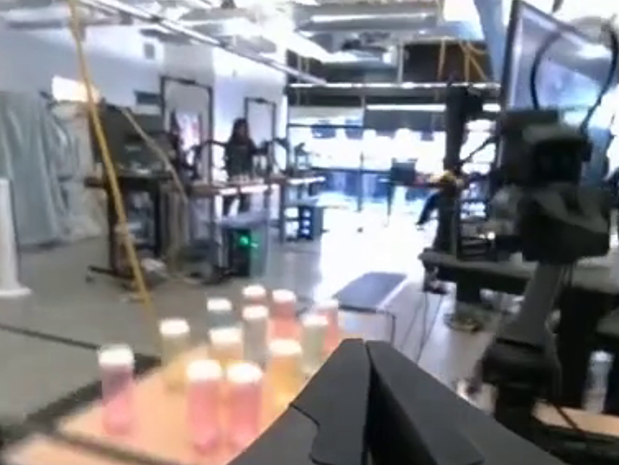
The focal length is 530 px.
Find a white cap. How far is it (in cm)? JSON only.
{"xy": [204, 370], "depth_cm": 40.4}
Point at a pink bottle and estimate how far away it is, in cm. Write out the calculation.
Pixel: (117, 354)
Edge pixels: (115, 345), (115, 434)
Size in pixels = 434 - 345 = 89 px
Actual size ~ 7.1 cm
Distance from the camera = focal length * actual size / size in pixels = 530 * 7.1 / 89 = 42.3 cm
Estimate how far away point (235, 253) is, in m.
5.077
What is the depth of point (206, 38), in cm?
544.1
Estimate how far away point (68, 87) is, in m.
5.728
